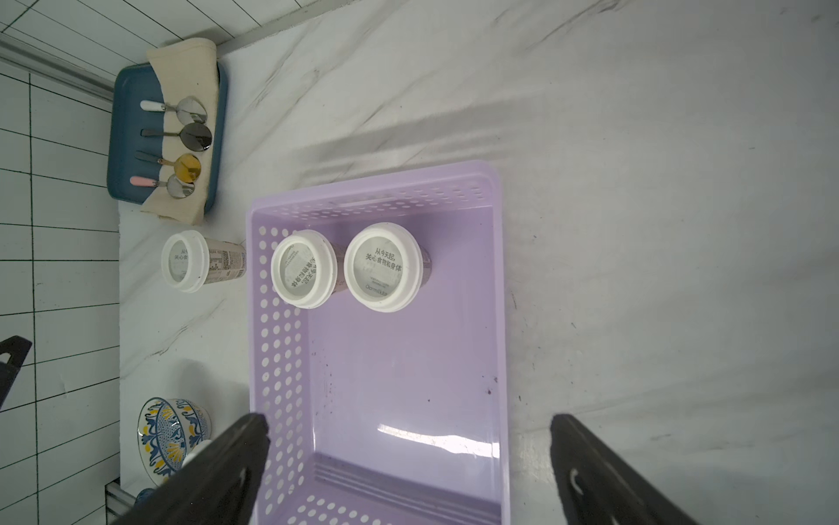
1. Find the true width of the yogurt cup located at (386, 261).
7.0 centimetres
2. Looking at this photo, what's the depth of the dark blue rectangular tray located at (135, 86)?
53.8 centimetres
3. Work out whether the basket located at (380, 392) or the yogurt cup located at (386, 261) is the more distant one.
the basket
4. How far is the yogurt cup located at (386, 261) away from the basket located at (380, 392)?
16.4 centimetres
